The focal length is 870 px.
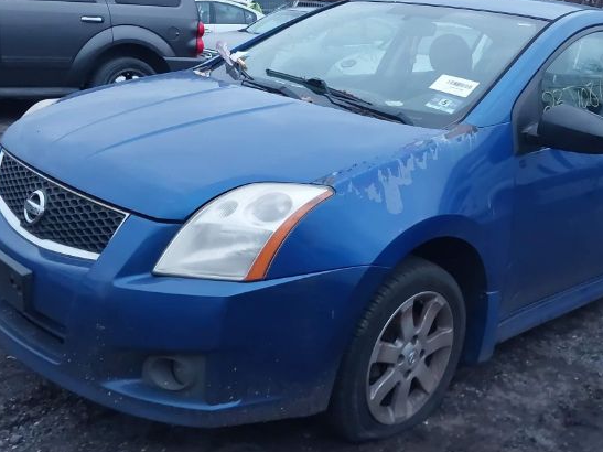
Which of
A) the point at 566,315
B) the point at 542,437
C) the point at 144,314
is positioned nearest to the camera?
the point at 144,314

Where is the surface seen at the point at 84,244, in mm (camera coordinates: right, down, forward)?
(-700, 58, 2849)

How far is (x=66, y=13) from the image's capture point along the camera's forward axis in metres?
8.76

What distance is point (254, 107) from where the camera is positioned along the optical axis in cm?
350

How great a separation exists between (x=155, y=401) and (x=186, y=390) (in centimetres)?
10

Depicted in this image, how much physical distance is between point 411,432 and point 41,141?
1783mm

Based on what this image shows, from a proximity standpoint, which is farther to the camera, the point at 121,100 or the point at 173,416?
the point at 121,100

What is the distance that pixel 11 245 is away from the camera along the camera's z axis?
3050mm

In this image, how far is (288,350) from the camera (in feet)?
9.15

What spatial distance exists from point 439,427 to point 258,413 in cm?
87

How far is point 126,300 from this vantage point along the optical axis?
8.84 ft

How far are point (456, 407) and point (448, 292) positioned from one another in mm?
600

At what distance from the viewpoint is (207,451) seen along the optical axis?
3.10 m

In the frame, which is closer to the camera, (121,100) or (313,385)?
(313,385)

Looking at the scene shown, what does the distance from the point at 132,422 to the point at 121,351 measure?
1.96 ft

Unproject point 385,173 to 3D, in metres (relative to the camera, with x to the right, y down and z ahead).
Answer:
(0.29, -0.18, 2.98)

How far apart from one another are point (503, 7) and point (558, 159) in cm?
93

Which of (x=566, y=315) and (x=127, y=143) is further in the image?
(x=566, y=315)

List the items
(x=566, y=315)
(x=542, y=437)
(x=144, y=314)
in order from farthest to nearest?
(x=566, y=315)
(x=542, y=437)
(x=144, y=314)

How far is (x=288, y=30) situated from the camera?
4590 mm

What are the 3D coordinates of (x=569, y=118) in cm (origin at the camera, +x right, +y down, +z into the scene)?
(105, -42, 335)

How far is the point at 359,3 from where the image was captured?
457 centimetres

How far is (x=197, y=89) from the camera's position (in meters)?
3.84
